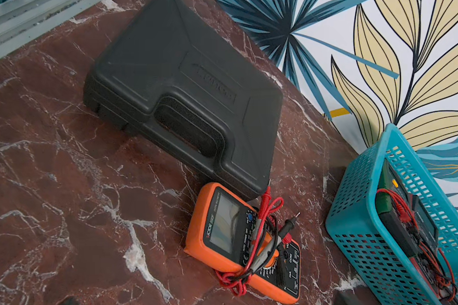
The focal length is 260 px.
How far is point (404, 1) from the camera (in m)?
0.433
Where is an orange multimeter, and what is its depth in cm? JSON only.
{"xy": [220, 238], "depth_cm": 27.8}
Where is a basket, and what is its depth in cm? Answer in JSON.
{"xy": [360, 235], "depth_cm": 39.3}
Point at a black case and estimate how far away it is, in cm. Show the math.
Location: (173, 85)
Endpoints: (117, 38), (269, 173)
Size in pixels = √((269 - 117)² + (173 - 38)²) = 203 px
Real size ≈ 22.6 cm
Depth = focal length × real size / size in pixels = 260 × 22.6 / 203 = 28.9 cm
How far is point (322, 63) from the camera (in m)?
0.546
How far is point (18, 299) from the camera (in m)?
0.209
